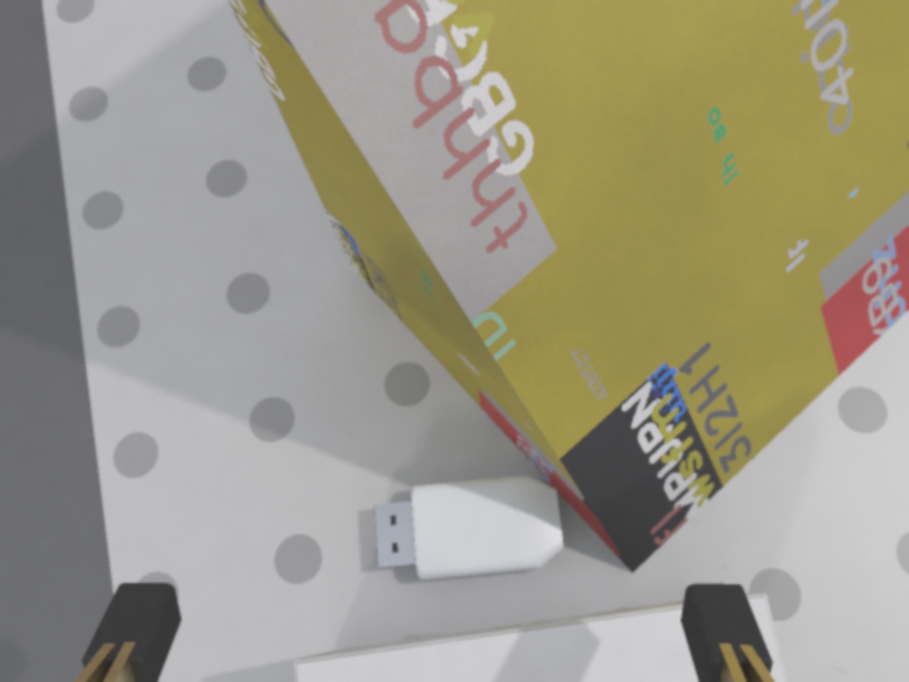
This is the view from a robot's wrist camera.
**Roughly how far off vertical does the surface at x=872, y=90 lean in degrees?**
37°

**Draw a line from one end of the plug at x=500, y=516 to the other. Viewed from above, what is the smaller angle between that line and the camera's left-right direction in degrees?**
5°

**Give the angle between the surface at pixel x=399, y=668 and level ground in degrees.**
0°

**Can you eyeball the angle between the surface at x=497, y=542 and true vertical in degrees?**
90°

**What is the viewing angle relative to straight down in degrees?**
18°

